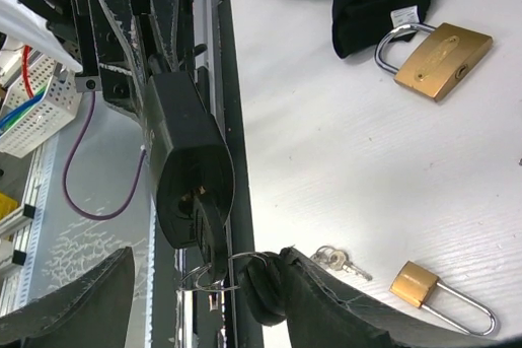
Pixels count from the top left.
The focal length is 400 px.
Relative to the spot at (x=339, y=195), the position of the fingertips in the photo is lower.
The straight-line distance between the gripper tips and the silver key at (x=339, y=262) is 25 centimeters.
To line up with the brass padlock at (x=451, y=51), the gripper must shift right.
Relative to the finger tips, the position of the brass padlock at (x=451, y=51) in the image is higher.
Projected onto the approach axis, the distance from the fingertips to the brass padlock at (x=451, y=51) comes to 25 centimeters.
